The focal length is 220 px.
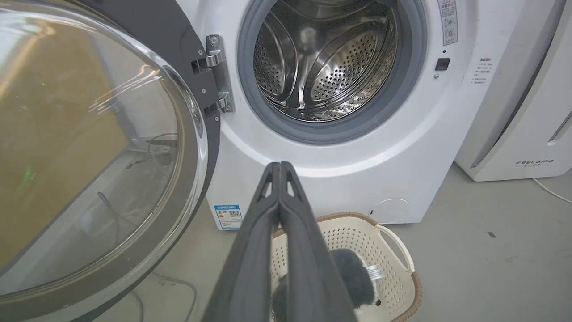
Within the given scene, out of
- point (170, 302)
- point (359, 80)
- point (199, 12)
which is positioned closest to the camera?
point (199, 12)

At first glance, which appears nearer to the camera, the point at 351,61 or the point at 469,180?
the point at 351,61

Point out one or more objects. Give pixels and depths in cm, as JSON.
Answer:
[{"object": "door", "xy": [89, 147], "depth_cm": 23.5}]

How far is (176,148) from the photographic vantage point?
12.12 inches

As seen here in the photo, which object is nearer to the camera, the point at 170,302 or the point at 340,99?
the point at 170,302

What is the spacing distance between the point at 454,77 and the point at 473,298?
0.509 meters

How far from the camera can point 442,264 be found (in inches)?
21.80

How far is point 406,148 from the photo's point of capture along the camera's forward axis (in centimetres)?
46.8

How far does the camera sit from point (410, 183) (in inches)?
20.89

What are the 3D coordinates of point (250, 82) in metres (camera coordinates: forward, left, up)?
(0.405, 0.061, 0.137)

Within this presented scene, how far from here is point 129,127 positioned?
0.837ft

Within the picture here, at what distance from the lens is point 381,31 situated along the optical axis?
0.587m

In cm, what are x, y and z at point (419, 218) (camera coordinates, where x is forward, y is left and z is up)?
(61.7, -39.4, -18.1)

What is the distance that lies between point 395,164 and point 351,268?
9.74 inches

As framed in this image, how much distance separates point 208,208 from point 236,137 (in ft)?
1.309

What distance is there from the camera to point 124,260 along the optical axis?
0.279m

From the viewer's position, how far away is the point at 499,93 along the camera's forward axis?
24.95 inches

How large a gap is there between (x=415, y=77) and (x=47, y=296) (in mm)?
610
